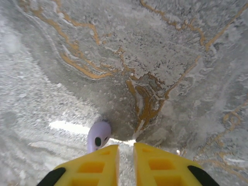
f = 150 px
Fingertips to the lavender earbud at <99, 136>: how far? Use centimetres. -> 2 centimetres
